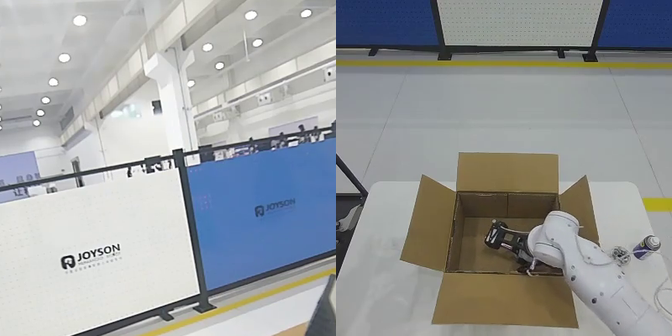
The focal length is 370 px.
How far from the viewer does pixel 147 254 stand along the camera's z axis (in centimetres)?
252.5

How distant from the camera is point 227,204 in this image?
2.790m

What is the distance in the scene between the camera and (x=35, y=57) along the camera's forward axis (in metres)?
12.174

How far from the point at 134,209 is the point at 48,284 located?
0.759 metres

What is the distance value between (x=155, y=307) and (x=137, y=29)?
1096.0 cm

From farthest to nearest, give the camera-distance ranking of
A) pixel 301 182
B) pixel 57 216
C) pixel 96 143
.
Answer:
pixel 96 143 → pixel 301 182 → pixel 57 216

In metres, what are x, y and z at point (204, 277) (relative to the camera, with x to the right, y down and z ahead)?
(0.279, 0.798, 2.684)

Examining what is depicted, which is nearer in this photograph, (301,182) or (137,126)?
(301,182)

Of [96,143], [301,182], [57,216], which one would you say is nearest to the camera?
[57,216]

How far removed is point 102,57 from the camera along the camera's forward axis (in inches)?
516.42

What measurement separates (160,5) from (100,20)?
69.53 inches

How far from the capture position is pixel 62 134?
498.50 inches

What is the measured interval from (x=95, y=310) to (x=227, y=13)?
10498 mm

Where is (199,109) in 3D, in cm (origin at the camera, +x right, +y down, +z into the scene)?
(105.6, -189.6, 1338.8)

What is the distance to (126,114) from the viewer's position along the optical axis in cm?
1290.3

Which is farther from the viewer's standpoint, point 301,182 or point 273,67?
point 273,67

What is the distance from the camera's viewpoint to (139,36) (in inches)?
490.96

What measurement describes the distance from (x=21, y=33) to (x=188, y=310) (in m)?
10.900

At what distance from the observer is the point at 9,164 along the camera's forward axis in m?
8.341

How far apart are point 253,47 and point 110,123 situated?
5.129 m

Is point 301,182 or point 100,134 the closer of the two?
point 301,182

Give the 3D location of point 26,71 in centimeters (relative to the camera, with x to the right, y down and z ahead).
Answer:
(-459.6, -310.2, 1260.3)

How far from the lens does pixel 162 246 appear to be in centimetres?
257.0
